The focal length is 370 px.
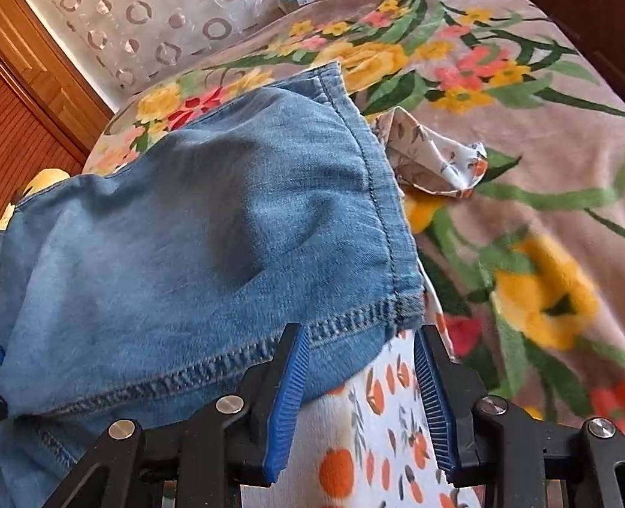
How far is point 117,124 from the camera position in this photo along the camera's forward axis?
1158mm

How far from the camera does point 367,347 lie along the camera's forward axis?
0.157m

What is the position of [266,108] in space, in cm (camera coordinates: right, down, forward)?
(-3.1, -9.1, 22.1)

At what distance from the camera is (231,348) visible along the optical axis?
0.480 ft

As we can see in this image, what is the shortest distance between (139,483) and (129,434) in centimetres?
1.2

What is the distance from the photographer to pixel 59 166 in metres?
1.086

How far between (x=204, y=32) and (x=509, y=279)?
193.7cm

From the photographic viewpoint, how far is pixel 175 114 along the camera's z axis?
1.015 m

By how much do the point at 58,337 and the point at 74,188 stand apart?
17.7cm

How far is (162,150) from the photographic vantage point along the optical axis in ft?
0.897

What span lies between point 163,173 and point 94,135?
2059mm

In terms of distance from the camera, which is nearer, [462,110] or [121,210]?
[121,210]

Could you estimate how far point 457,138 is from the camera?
527mm

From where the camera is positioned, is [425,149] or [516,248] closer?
[516,248]

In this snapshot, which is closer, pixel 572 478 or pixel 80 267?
pixel 572 478

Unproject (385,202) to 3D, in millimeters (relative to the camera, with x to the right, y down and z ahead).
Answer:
(37, -27, 189)

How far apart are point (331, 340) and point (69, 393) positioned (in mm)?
141

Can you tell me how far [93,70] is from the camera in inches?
68.92

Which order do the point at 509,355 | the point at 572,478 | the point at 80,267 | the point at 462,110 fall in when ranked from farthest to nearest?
the point at 462,110 > the point at 509,355 > the point at 80,267 > the point at 572,478

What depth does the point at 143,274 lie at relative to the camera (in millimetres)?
210

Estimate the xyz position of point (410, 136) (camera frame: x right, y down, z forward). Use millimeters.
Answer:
(135, -164, 487)

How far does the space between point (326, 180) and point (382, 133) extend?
339 mm

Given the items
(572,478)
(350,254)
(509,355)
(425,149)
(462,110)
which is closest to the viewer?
(572,478)
